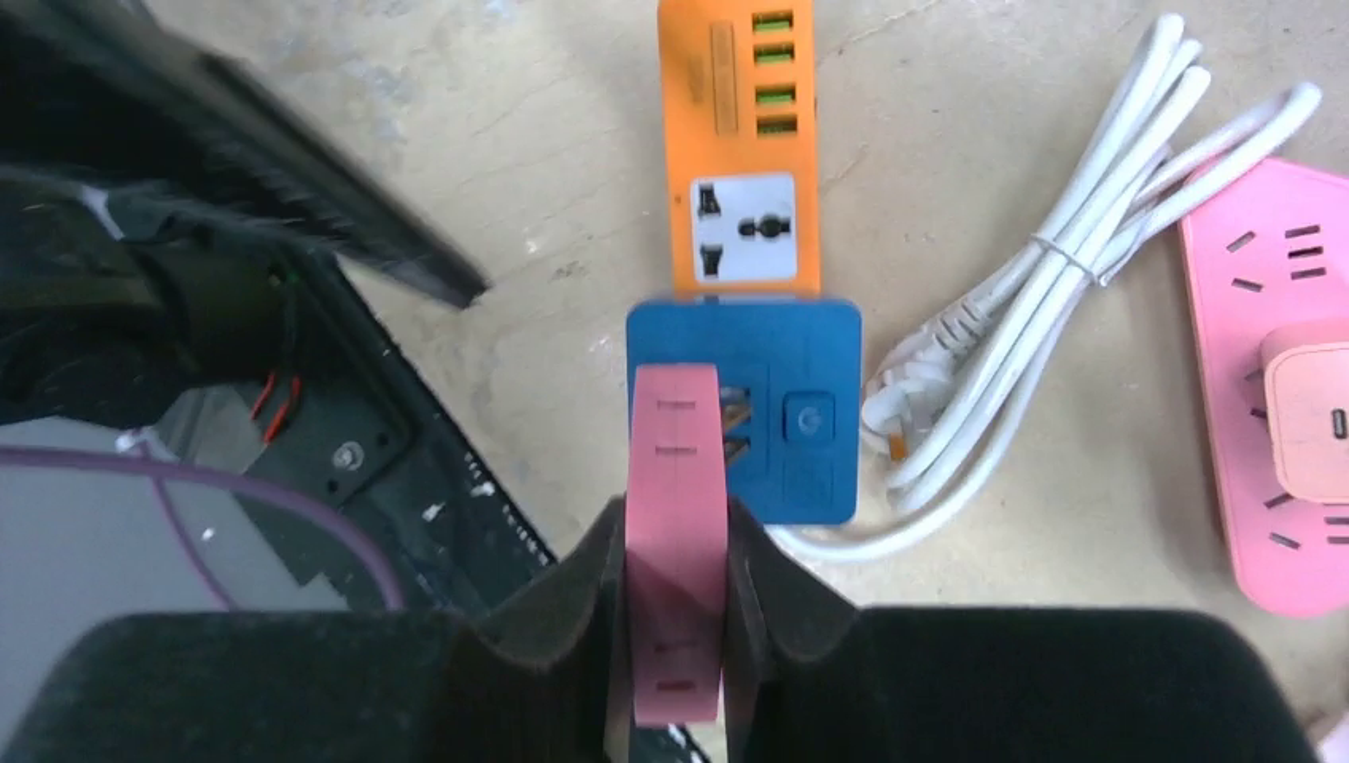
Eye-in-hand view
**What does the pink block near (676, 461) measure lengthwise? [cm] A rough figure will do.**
7 cm

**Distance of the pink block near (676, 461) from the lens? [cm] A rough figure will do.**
12 cm

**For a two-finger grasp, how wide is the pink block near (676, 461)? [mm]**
16 mm

